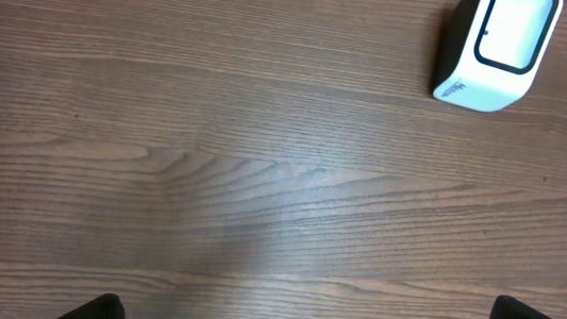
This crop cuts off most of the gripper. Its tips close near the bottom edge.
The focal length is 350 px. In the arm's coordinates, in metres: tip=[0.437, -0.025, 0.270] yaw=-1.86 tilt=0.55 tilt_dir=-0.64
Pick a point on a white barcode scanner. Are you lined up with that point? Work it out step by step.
White barcode scanner: pixel (497, 53)
Going straight down, the gripper lands at: (247, 239)
Gap right in the image: about 0.244 m
Gap up in the image: about 0.192 m
Image right, in the arm's axes = (cos(yaw), sin(yaw)) = (cos(-1.86), sin(-1.86)) = (-0.285, -0.958)
Image up, in the arm's axes = (-sin(yaw), cos(yaw)) = (0.958, -0.285)
Move = gap right * image right + gap up * image up = 0.244 * (-0.285, -0.958) + 0.192 * (0.958, -0.285) = (0.114, -0.288) m
Goal = tip + move = (0.437, -0.025) + (0.114, -0.288) = (0.551, -0.313) m
Length of the move = sqrt(0.114^2 + (-0.288)^2) = 0.310 m
Lined up (within 0.02 m)? 0.310 >= 0.02, so no
